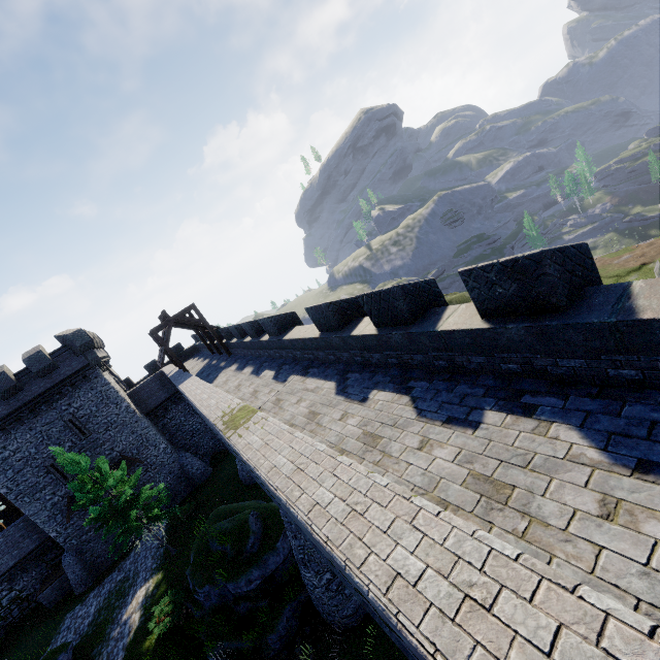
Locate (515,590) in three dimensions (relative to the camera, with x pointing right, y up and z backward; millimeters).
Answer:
(1291, -1815, -2301)

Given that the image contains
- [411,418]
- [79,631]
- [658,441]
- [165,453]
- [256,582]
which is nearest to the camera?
[658,441]

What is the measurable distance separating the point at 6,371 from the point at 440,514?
32.4 meters

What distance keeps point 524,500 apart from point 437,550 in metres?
1.65

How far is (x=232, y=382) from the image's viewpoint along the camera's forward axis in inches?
642

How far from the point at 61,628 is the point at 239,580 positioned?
64.4 feet

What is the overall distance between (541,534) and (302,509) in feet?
8.74

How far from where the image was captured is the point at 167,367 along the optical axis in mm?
29906

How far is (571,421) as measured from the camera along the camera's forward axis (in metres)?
4.34

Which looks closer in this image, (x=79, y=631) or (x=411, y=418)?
(x=411, y=418)

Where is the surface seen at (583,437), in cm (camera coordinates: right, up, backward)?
(312, -133, -407)

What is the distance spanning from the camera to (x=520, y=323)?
4984 mm

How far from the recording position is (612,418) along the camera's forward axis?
13.3ft

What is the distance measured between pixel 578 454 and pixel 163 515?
2564cm

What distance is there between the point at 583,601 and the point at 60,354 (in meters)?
32.9

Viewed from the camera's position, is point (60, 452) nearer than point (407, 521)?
No

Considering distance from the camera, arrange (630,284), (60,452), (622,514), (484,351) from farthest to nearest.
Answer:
(60,452) > (484,351) > (630,284) > (622,514)

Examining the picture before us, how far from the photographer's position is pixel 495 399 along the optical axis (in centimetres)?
543

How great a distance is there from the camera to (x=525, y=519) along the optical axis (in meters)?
3.65

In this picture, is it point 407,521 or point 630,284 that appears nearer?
point 407,521

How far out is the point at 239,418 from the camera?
8.30m

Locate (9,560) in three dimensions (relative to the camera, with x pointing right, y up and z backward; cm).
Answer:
(-2577, -1855, -2656)

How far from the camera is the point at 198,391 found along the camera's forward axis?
45.2 feet
